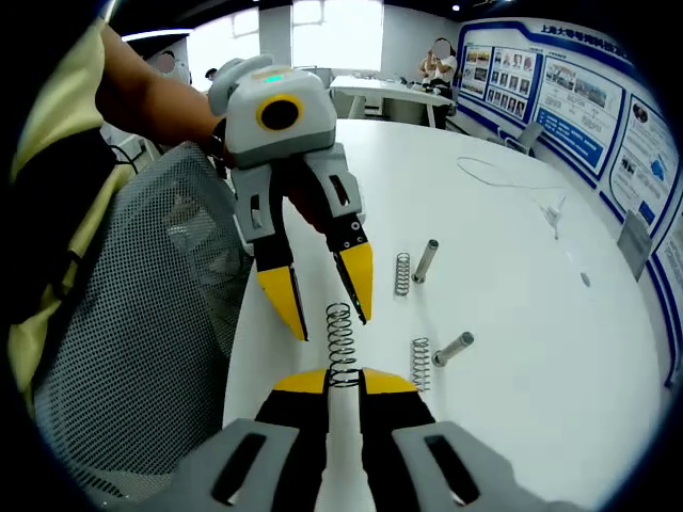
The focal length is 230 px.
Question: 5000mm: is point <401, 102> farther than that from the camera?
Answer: No

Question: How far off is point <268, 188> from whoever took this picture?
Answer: 144mm

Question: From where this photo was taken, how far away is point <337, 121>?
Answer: 652mm

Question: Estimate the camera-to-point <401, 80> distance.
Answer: 2300mm

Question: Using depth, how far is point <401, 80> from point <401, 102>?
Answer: 595mm

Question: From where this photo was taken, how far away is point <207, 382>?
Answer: 180mm

